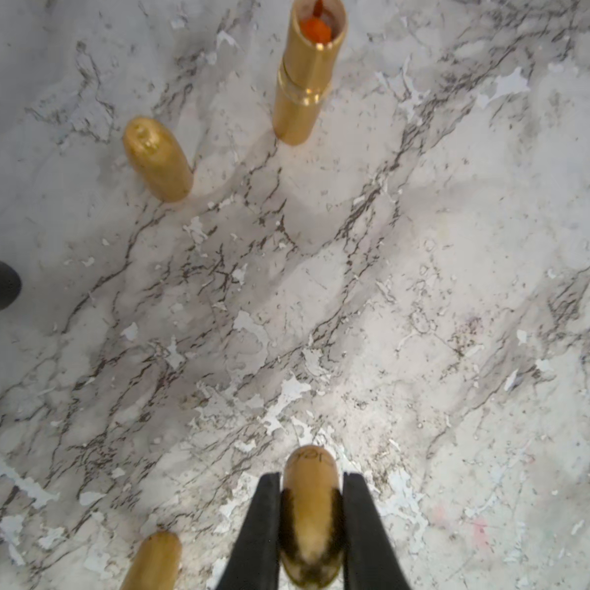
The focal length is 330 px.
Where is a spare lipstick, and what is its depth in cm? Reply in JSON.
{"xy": [307, 76], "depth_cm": 10.5}
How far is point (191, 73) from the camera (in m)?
0.141
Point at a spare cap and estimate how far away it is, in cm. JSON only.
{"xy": [159, 159], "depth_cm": 11.0}
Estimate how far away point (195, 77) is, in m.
0.142
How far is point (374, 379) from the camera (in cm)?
15.7
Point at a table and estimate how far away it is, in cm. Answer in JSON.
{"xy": [491, 306], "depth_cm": 16.8}
